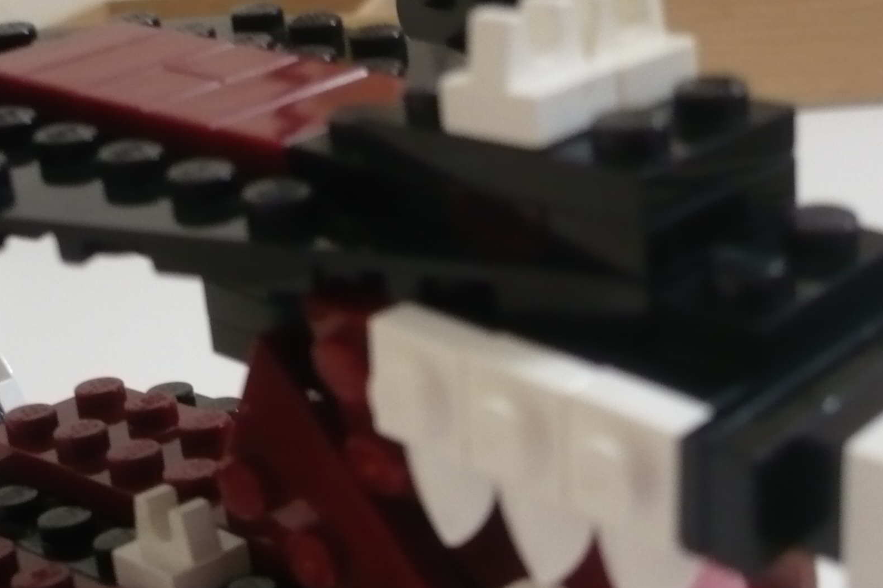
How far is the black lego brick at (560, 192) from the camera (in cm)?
11.6
